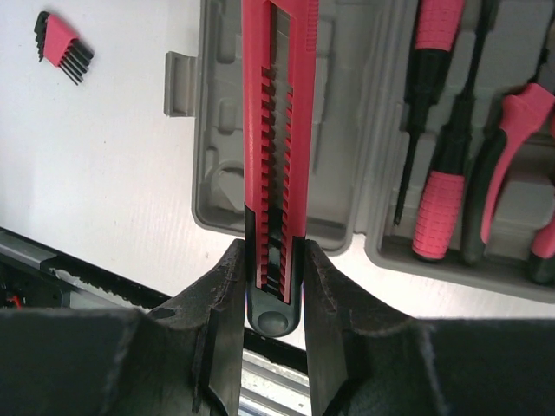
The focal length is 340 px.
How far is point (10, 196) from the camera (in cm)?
35.2
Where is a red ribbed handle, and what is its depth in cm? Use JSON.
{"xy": [442, 198], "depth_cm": 19.9}
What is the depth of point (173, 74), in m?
0.222
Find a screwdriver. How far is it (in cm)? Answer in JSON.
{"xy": [440, 16], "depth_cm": 18.0}
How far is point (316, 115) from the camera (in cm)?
22.2
